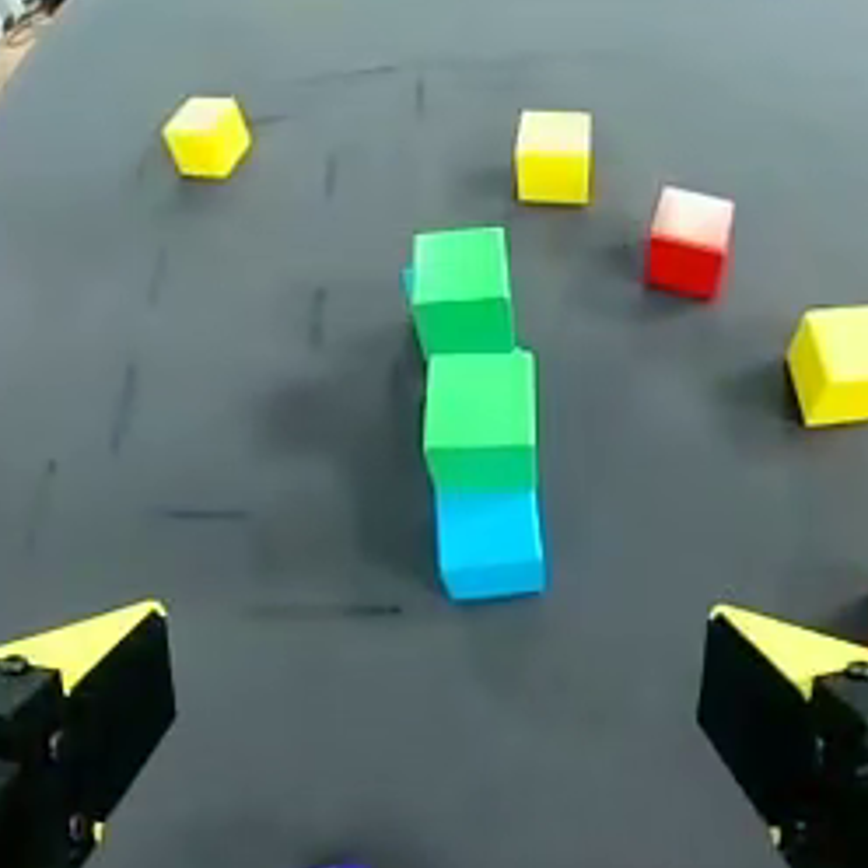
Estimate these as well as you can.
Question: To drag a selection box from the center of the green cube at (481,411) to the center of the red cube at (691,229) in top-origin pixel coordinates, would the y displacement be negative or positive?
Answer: negative

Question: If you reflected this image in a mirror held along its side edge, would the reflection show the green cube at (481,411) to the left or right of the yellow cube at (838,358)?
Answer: right

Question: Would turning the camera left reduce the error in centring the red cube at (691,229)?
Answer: no

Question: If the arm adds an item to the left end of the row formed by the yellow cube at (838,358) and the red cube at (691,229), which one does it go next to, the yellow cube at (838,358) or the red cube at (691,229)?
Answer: the red cube

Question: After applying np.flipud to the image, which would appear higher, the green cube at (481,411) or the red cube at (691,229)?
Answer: the green cube

